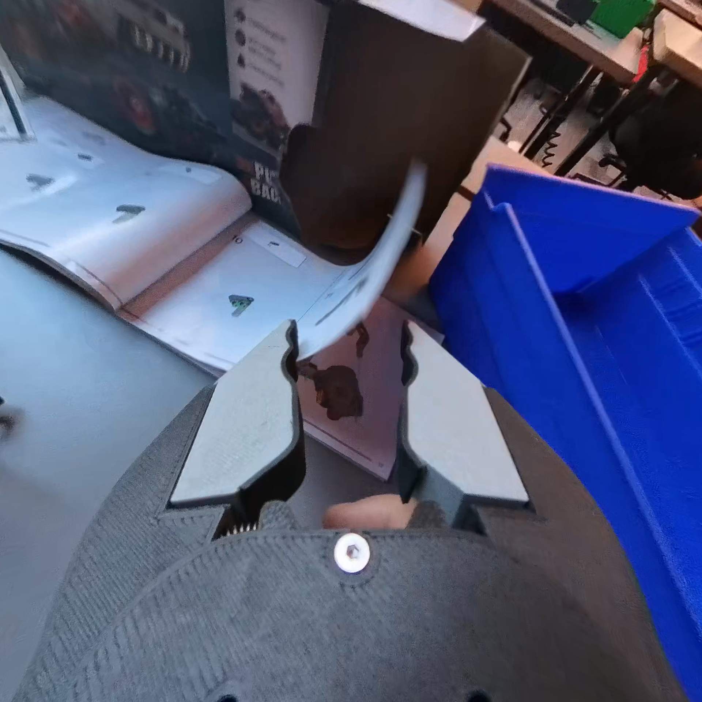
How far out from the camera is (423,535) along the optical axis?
52 mm

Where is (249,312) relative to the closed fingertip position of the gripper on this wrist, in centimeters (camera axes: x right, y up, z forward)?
(-7.1, 1.3, 5.4)

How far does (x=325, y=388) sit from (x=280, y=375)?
0.342 ft

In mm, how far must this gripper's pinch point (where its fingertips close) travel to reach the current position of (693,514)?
315

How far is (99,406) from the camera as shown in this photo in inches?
6.42

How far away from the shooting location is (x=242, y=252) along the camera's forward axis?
0.738 feet

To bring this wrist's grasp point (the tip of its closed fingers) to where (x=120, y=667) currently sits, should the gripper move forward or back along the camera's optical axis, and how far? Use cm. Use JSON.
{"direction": "back", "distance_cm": 11.4}

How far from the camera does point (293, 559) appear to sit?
1.92 inches

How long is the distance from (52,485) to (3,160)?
232 mm

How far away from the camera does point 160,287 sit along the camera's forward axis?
0.640 ft

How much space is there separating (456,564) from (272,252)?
23.1 centimetres

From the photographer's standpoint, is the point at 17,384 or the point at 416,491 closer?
the point at 416,491

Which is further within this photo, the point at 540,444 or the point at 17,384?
the point at 17,384

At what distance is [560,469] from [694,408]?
28.5 cm

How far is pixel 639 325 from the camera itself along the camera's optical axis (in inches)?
10.82

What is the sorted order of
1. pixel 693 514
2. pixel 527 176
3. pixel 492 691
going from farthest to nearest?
pixel 693 514 → pixel 527 176 → pixel 492 691

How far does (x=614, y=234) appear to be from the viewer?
0.253 m

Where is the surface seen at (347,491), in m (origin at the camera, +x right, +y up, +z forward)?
(-0.002, -0.085, 0.177)

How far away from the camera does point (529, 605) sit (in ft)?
0.145

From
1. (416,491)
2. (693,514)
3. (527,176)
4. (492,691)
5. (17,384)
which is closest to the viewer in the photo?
(492,691)

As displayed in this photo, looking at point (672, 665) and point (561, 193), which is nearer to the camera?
point (672, 665)

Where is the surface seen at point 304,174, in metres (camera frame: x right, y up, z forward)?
(-0.032, 0.119, 0.200)

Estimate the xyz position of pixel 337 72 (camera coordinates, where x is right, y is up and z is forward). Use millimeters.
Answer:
(-7, 143, 152)

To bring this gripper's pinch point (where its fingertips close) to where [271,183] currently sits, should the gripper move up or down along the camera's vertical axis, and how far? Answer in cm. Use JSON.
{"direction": "up", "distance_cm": 10.9}

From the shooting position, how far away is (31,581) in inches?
5.06

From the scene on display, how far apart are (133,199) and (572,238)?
337 mm

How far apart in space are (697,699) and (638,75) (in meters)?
1.865
